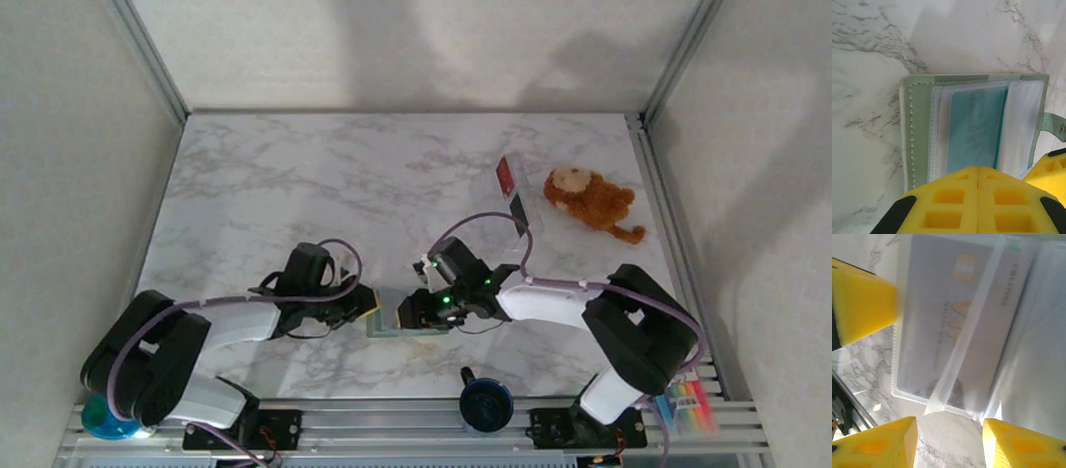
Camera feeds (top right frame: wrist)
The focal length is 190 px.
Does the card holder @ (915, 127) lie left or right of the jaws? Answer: Pretty sure it's left.
